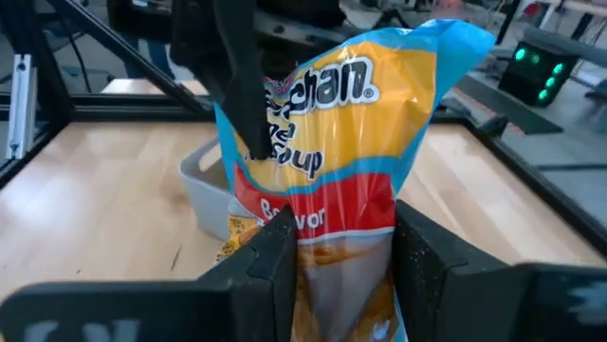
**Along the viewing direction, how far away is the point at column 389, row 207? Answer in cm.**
About 8.9 cm

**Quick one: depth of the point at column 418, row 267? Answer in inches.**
About 2.9 in

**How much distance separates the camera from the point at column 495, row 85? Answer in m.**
About 3.187 m

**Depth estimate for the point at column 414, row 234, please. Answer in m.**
About 0.080 m

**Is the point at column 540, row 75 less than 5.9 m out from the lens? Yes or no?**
Yes

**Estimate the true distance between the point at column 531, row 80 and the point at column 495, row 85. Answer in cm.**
About 38.2 cm

